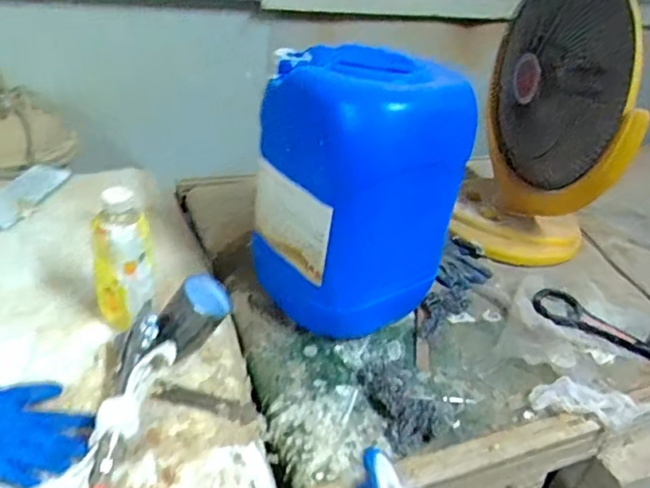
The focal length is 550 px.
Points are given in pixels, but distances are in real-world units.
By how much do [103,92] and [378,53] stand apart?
1.255m

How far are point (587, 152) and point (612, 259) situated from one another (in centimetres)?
35.2

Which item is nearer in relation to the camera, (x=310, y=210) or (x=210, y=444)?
(x=210, y=444)

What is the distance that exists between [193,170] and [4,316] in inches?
44.12

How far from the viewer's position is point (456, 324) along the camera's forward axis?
1.008m

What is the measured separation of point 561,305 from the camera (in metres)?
1.068

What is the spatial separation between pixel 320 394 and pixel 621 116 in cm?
68.4

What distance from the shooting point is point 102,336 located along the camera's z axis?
2.786ft

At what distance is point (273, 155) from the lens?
0.837 meters

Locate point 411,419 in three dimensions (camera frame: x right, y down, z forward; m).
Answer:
(0.119, 0.241, 0.761)

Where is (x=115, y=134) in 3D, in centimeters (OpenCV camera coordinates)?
(-71.1, -37.2, 187.5)

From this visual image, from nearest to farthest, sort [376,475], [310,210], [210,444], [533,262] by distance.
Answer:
[376,475]
[210,444]
[310,210]
[533,262]

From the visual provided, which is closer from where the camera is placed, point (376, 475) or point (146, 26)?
point (376, 475)

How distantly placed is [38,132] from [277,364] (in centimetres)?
92.3

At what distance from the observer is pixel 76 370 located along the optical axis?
78.7 centimetres

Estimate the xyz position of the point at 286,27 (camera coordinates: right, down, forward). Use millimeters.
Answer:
(-115, -642, 1637)

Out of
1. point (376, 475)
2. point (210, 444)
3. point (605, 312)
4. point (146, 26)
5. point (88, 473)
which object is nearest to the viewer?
point (376, 475)

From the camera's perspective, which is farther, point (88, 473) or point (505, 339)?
point (505, 339)

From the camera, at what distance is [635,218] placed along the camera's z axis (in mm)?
1422

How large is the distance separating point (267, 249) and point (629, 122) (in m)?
0.641

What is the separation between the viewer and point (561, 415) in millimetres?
841

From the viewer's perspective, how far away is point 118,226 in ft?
2.554

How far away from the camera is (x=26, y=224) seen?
3.569 ft
